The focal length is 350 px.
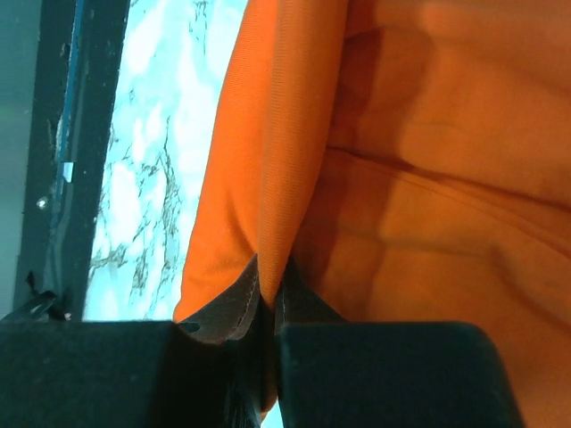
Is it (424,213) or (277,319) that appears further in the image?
(424,213)

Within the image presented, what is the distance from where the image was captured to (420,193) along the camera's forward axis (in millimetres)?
114

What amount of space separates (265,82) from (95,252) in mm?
197

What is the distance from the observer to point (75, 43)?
0.256 meters

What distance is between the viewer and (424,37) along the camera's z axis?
0.109m

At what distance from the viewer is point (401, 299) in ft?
0.392

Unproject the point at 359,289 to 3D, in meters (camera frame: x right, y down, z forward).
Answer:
(0.026, 0.027, 0.127)

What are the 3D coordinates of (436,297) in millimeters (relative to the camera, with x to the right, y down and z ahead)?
(48, 26, 113)

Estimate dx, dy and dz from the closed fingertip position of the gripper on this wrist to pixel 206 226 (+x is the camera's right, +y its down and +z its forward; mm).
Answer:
(-30, -15, 5)

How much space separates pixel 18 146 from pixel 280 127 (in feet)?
1.104

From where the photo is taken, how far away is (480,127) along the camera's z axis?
0.339ft

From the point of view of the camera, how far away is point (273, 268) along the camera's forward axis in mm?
113

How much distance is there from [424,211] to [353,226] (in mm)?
25

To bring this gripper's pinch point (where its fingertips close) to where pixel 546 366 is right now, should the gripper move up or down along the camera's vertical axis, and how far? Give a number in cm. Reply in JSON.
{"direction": "down", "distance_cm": 2.3}

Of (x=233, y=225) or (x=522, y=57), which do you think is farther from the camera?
(x=233, y=225)

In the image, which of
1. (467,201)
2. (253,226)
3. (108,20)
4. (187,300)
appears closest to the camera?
(467,201)

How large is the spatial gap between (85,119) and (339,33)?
0.221 metres

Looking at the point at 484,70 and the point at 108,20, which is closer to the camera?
the point at 484,70

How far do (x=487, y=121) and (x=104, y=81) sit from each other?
0.238 meters

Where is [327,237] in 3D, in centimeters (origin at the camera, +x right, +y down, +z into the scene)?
(1.5, 0.8, 13.2)

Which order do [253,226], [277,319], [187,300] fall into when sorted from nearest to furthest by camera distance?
[277,319] → [253,226] → [187,300]

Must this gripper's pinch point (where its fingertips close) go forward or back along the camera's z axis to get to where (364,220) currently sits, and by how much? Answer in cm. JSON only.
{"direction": "back", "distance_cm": 2.5}

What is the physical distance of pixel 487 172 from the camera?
10.3cm

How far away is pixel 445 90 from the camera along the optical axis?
108mm

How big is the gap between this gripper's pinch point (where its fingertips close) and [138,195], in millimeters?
116

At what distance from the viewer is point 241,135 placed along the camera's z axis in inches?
5.46

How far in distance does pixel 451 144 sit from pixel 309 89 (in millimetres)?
47
